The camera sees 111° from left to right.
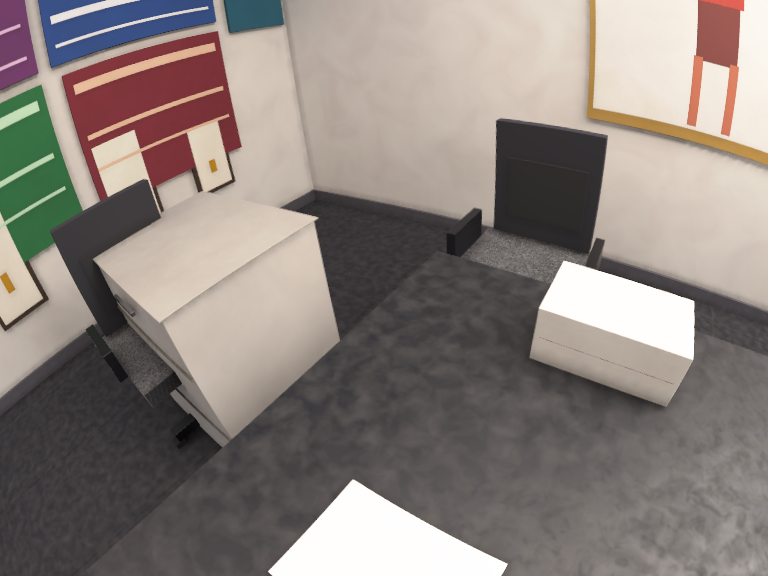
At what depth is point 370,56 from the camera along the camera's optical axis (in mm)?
2356

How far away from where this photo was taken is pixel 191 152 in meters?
2.327

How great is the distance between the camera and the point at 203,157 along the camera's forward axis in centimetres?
241.3

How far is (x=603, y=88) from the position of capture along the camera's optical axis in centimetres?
162.5

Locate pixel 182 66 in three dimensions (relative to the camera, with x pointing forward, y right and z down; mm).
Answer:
(2038, -1288, -1416)

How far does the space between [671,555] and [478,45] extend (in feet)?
7.696

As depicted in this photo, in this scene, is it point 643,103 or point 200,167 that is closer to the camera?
point 643,103

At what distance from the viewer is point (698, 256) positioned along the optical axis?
1.750 m

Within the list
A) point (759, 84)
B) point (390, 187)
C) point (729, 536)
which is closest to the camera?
point (729, 536)

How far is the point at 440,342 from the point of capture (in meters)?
0.814

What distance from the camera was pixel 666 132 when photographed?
1.537 m

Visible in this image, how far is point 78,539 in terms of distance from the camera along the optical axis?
1046 millimetres

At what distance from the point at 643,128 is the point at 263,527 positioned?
2202mm

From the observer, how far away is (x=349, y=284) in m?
2.315

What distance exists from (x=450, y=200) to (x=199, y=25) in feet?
6.958

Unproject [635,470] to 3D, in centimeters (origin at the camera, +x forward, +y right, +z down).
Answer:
(51.1, 41.1, 29.8)

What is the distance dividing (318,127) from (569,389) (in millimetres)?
2886

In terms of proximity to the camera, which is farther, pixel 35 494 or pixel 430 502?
pixel 35 494

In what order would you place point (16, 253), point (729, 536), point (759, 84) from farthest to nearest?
point (16, 253) → point (759, 84) → point (729, 536)

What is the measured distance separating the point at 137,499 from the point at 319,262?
1.233m

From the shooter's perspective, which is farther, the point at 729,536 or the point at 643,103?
the point at 643,103

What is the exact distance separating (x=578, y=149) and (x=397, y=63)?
154.6 cm

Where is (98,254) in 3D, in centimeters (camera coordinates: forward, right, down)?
(117.5, -103.2, -12.1)
